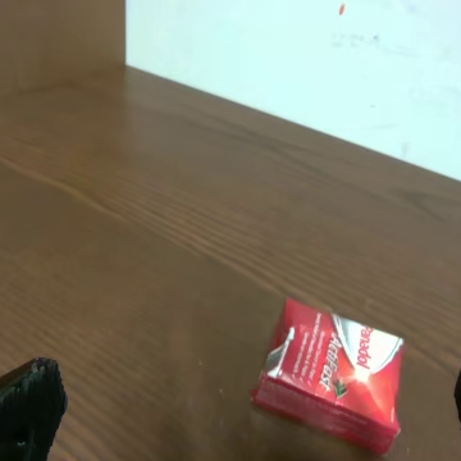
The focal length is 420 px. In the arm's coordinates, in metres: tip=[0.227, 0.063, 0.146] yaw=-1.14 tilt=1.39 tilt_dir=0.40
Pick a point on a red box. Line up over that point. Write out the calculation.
Red box: at (331, 375)
Where the gripper would land: below the picture
Offset right in the picture ≈ 0.072 m
Offset up in the picture ≈ 0.092 m
Picture right, in the arm's axes = (cos(yaw), sin(yaw)) = (cos(-1.14), sin(-1.14)) = (0.418, -0.909)
Picture up, in the arm's axes = (-sin(yaw), cos(yaw)) = (0.909, 0.418)
Move = offset right · picture right + offset up · picture up = 0.072 · (0.418, -0.909) + 0.092 · (0.909, 0.418) = (0.114, -0.027) m
Goal = tip + move = (0.227, 0.063) + (0.114, -0.027) = (0.341, 0.036) m
Distance to move = √(0.114² + (-0.027)²) = 0.117 m
Lined up before the move (within 0.02 m)? 0.117 ≥ 0.02, so no
